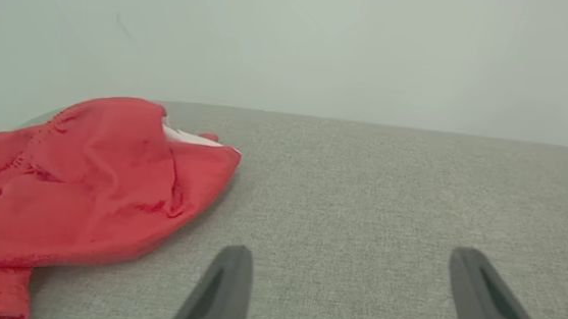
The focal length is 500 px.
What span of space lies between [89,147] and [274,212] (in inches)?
4.45

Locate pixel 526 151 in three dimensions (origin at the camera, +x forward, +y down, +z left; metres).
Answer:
(0.395, -0.008, -0.199)

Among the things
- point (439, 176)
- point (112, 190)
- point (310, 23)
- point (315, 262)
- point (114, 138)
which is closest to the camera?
point (315, 262)

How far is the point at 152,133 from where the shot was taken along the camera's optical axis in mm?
307

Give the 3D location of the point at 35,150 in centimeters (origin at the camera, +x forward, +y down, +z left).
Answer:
(33.4, -0.5, 15.8)

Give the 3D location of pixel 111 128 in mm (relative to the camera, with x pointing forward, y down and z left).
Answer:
(308, -17, 101)

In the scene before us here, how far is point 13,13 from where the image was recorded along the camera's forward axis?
67.6 centimetres

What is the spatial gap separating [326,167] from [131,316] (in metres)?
0.176

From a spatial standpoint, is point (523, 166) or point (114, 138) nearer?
point (114, 138)

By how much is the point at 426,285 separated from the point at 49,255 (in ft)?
0.601

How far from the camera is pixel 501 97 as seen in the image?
59.7 cm

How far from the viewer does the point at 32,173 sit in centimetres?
33.2

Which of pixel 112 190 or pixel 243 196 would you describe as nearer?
pixel 112 190

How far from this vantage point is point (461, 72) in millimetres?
596

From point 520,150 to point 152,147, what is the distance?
11.23 inches

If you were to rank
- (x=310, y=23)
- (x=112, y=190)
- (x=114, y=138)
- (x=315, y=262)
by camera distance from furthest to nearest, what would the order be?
(x=310, y=23) > (x=114, y=138) > (x=112, y=190) > (x=315, y=262)

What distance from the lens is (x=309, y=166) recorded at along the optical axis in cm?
35.6

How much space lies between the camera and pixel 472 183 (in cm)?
33.5

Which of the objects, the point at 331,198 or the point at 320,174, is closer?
the point at 331,198

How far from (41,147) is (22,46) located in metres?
0.424

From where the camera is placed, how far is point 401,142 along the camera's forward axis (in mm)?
406

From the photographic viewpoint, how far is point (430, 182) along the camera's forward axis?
0.336 m

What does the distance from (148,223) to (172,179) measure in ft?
0.115
